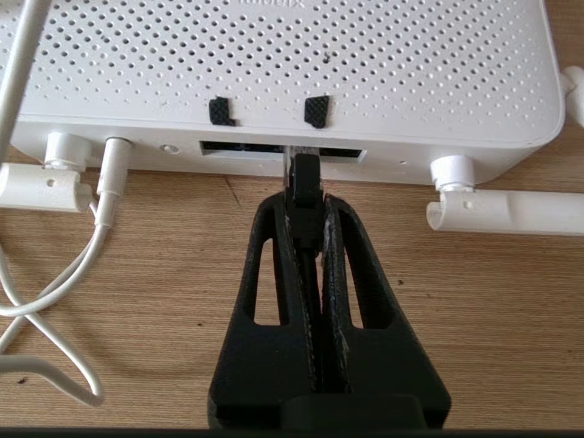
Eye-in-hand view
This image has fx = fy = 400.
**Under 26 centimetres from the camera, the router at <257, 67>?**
Yes

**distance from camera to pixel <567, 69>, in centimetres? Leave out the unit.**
15.3

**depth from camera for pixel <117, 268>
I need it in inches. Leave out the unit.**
5.3

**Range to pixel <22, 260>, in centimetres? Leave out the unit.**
13.4

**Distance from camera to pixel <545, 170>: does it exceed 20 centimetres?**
No

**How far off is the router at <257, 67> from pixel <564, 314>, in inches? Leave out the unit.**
5.3

